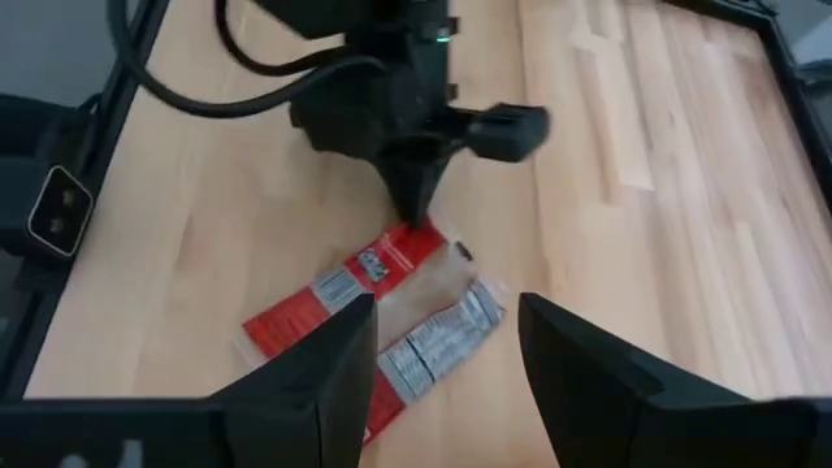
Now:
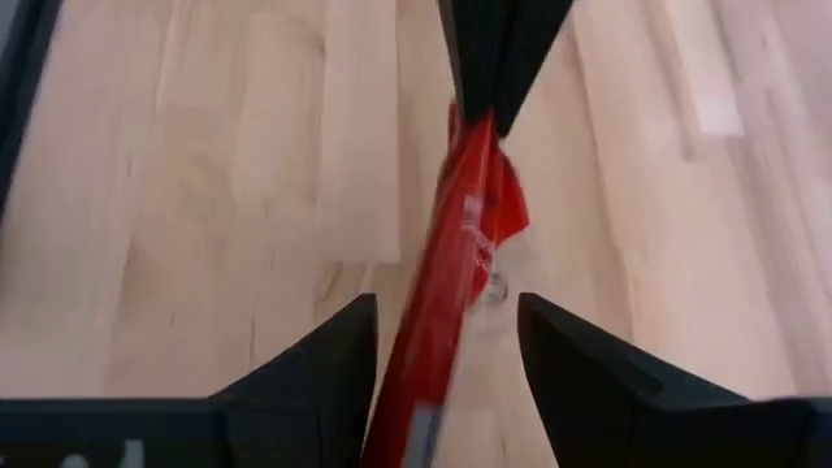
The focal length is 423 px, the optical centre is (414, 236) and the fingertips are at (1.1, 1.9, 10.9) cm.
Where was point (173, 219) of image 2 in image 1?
[220, 206]
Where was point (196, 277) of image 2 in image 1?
[233, 249]
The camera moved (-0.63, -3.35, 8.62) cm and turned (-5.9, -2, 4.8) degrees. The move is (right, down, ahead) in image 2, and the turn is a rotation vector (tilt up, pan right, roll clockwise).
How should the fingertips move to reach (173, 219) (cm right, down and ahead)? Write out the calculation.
In image 1: (220, 206)
Lens distortion: small
Corrected for the turn = (220, 206) rotated by (5.9, 2, -4.8) degrees = (232, 178)
Parallax in x = 232 − 173 = 59 px
Pixels from centre = 232 − 414 = -182 px
Depth = (focal length × move right − pixels from centre × move ahead) / parallax = (423 × (-0.63) − (-182) × 8.62) / 59 = (-266.49 − (-1568.84)) / 59 = 1302.35 / 59 = 22.1 cm
Right of the camera = (x − centre x) × depth / focal length = (173 − 414) × 22.1 / 423 = -12.6 cm
Down from the camera = (y − centre y) × depth / focal length = (219 − 236) × 22.1 / 423 = -0.9 cm
From the fingertips = (right, down, depth) − fingertips = (-12.6, -0.9, 22.1) − (1.1, 1.9, 10.9) = (-13.7, -2.8, 11.2) cm
Between the fingers? no
